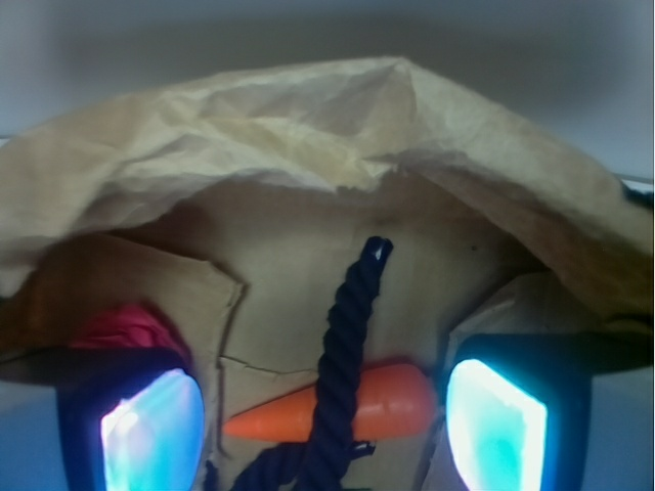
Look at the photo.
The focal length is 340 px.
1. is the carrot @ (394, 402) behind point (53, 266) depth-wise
No.
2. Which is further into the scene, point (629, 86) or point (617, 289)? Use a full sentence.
Between point (629, 86) and point (617, 289), the object deeper in the scene is point (629, 86).
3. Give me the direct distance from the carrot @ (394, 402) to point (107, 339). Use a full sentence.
The carrot @ (394, 402) and point (107, 339) are 12.1 centimeters apart.
